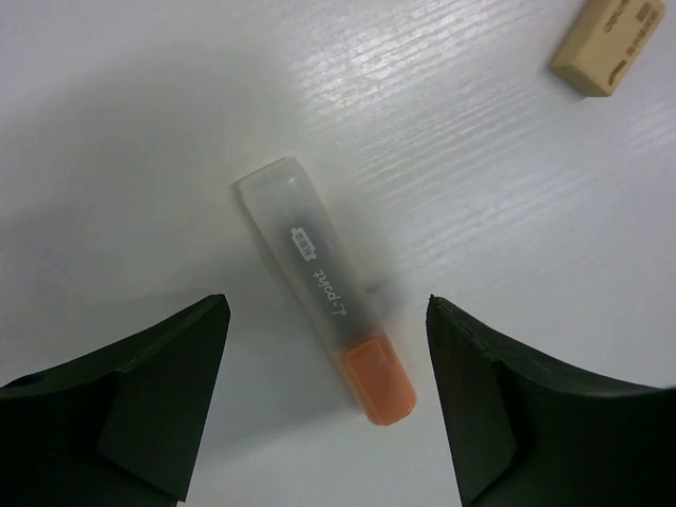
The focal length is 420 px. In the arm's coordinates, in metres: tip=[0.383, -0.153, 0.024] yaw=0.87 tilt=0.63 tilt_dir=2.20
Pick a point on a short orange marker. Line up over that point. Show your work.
Short orange marker: pixel (329, 290)
Going straight down, the gripper lands at: (319, 296)
Gap right in the image ~ 0.003 m
Gap up in the image ~ 0.001 m
Image right, in the arm's axes = (cos(yaw), sin(yaw)) = (cos(0.87), sin(0.87)) = (0.645, 0.764)
Image up, in the arm's axes = (-sin(yaw), cos(yaw)) = (-0.764, 0.645)
Move = gap right * image right + gap up * image up = 0.003 * (0.645, 0.764) + 0.001 * (-0.764, 0.645) = (0.001, 0.003) m
Goal = tip + move = (0.383, -0.153) + (0.001, 0.003) = (0.384, -0.150) m
Distance to move = sqrt(0.001**2 + 0.003**2) = 0.003 m
Lined up to begin with (within 0.02 m)? 0.003 < 0.02, so yes
